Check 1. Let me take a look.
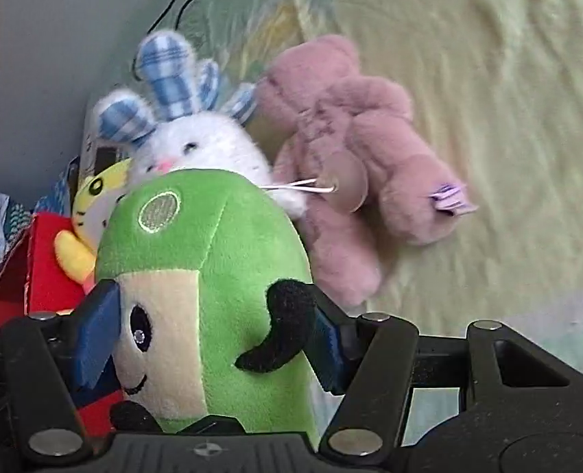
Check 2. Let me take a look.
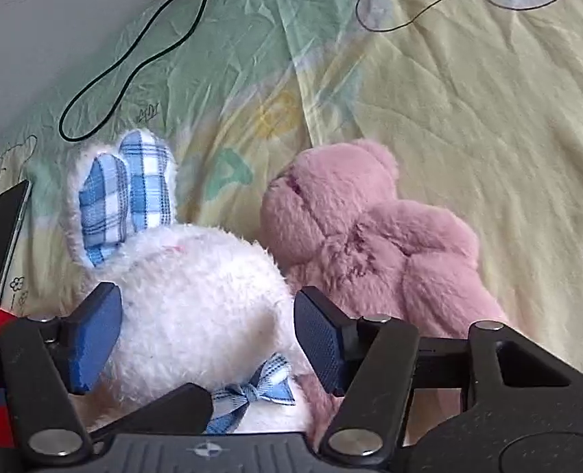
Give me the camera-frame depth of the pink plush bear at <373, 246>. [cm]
20.7cm.

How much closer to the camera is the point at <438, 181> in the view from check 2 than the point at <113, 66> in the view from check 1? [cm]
50.2cm.

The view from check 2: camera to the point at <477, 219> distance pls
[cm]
22.5cm.

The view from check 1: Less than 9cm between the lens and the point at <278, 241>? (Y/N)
N.

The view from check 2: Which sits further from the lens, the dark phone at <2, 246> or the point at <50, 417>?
The dark phone at <2, 246>.

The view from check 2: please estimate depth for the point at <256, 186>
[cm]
31.7cm.

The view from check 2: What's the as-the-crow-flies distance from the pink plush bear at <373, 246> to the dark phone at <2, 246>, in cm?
44.1cm.

